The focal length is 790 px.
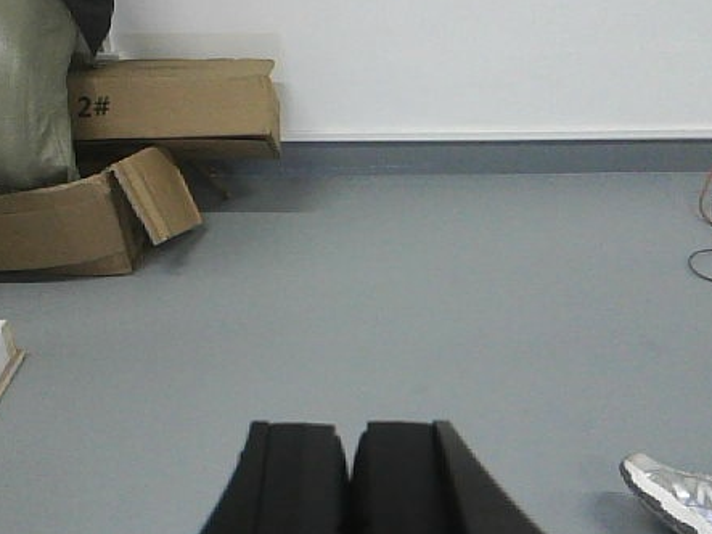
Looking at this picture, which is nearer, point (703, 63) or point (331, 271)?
point (331, 271)

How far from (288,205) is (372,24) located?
0.523 metres

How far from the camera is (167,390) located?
152.1 cm

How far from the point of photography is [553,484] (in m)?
1.310

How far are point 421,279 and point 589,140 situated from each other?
29.76 inches

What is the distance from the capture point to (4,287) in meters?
1.839

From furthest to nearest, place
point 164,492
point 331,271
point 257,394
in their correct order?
point 331,271, point 257,394, point 164,492

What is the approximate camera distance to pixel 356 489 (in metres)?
0.113

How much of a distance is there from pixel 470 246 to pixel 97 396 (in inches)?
37.03

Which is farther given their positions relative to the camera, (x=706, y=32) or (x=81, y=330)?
(x=706, y=32)

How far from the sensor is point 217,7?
208.0 cm

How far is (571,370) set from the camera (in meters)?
1.559

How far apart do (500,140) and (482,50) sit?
265 millimetres

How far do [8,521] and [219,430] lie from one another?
1.182 feet

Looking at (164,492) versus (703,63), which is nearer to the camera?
(164,492)

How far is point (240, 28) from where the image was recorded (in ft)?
6.918

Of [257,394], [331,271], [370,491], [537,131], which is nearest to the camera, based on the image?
[370,491]

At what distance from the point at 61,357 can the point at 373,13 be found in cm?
115.7

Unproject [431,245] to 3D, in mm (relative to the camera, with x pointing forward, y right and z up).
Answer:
(1975, 186, 54)

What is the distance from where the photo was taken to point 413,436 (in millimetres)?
126

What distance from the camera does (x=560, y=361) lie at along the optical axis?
1583 mm

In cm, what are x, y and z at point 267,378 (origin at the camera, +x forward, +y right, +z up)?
(154.5, -17.1, -21.7)

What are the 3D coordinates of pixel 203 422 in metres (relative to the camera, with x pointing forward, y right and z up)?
(1.445, -0.276, -0.281)
